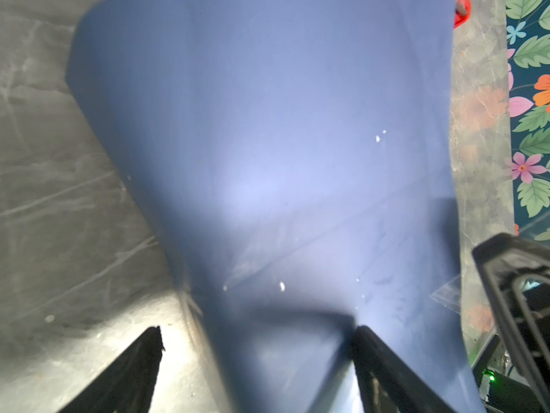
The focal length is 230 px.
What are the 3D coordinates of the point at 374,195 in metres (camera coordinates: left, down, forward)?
(-0.035, -0.004, 0.086)

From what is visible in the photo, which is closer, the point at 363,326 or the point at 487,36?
the point at 363,326

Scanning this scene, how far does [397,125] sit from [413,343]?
97 mm

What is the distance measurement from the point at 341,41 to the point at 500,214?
58.2cm

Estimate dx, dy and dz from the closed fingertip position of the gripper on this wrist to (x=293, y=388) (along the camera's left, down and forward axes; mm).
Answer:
(-14, 7, -13)

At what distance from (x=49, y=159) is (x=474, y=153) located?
19.70 inches

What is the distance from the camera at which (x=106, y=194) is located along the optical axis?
0.10 meters

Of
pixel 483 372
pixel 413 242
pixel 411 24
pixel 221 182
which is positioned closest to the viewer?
pixel 221 182

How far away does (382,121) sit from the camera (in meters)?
0.08

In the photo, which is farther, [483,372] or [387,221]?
[483,372]

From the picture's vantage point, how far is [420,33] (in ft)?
0.28

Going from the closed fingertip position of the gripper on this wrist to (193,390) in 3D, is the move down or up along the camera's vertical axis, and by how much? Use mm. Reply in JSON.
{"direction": "down", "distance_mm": 49}

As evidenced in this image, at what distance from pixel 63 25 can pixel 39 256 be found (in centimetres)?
9.5

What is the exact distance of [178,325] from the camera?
0.13 metres

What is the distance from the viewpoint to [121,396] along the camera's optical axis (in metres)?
0.06

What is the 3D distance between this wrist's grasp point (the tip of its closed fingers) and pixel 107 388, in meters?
0.05

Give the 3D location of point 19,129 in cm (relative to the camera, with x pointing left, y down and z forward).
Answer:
(10.5, -3.0, 8.8)

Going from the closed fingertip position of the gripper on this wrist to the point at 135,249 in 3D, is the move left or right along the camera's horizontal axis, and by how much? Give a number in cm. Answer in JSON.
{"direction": "left", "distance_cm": 6.4}

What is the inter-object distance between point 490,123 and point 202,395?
551 millimetres

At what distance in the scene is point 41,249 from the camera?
3.63 inches

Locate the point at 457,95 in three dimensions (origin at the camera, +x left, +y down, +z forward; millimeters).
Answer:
(-248, -142, 338)

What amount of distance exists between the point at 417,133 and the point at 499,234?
56 millimetres

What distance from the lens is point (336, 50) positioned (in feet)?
0.21

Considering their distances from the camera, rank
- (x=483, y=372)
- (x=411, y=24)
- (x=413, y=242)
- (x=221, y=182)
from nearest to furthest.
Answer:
(x=221, y=182) < (x=411, y=24) < (x=413, y=242) < (x=483, y=372)

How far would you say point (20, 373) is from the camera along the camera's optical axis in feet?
0.29

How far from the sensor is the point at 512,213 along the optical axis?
0.52 metres

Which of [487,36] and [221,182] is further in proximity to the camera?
[487,36]
